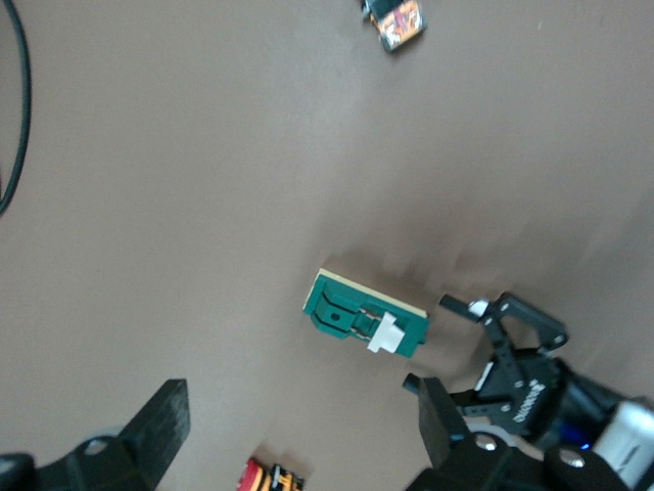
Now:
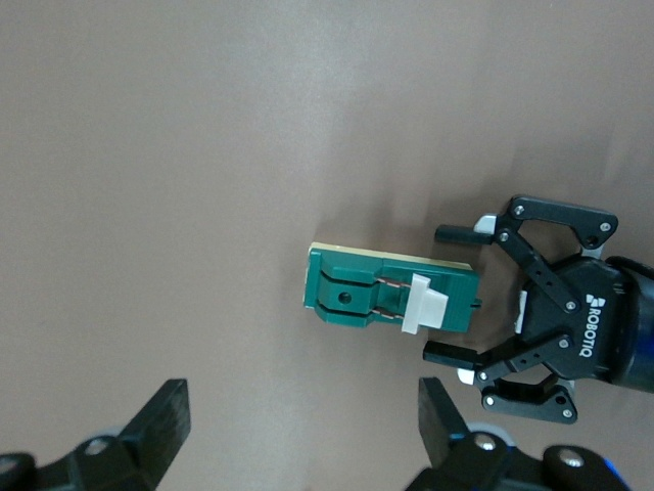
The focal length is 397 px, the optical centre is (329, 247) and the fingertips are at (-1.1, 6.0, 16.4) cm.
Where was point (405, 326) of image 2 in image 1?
[370, 346]
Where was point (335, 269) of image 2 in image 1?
[334, 296]
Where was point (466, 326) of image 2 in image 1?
[410, 355]
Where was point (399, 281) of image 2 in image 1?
[374, 314]
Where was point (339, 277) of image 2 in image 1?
[335, 302]
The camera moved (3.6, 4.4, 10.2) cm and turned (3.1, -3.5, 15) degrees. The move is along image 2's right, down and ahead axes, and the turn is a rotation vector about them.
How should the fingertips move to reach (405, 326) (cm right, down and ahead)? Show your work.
Same point in image 1: (370, 346)
Lens distortion: small
With the camera's turn undone = (370, 346) rotated by (-3.1, 3.5, -15) degrees = (423, 352)
Parallax in y = 352 - 326 = 26 px
Pixels from centre = 352 - 247 = 105 px
Depth = (focal length · move down - pixels from centre · move ahead) / parallax = (397 · 4.4 - 105 · 10.2) / 26 = (1746.8 - 1071) / 26 = 675.8 / 26 = 26.0 cm
Right of the camera = (x - centre x) · depth / focal length = (405 - 329) · 26.0 / 397 = 5.0 cm
Down from the camera = (y - centre y) · depth / focal length = (326 - 247) · 26.0 / 397 = 5.2 cm
Offset = (right, down, depth) - fingertips = (5.0, 5.2, 26.0) - (-1.1, 6.0, 16.4) = (6.1, -0.8, 9.6) cm
Between the fingers? no
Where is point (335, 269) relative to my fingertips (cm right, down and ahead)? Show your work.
Same point in image 1: (334, 296)
Lens distortion: small
With the camera's turn undone = (334, 296) rotated by (-3.1, 3.5, -15) degrees = (374, 312)
Parallax in y = 312 - 269 = 43 px
Pixels from centre = 312 - 247 = 65 px
Depth = (focal length · move down - pixels from centre · move ahead) / parallax = (397 · 4.4 - 65 · 10.2) / 43 = (1746.8 - 663) / 43 = 1083.8 / 43 = 25.2 cm
Right of the camera = (x - centre x) · depth / focal length = (335 - 329) · 25.2 / 397 = 0.4 cm
Down from the camera = (y - centre y) · depth / focal length = (269 - 247) · 25.2 / 397 = 1.4 cm
Offset = (right, down, depth) - fingertips = (0.4, 1.4, 25.2) - (-1.1, 6.0, 16.4) = (1.5, -4.6, 8.8) cm
Between the fingers? no
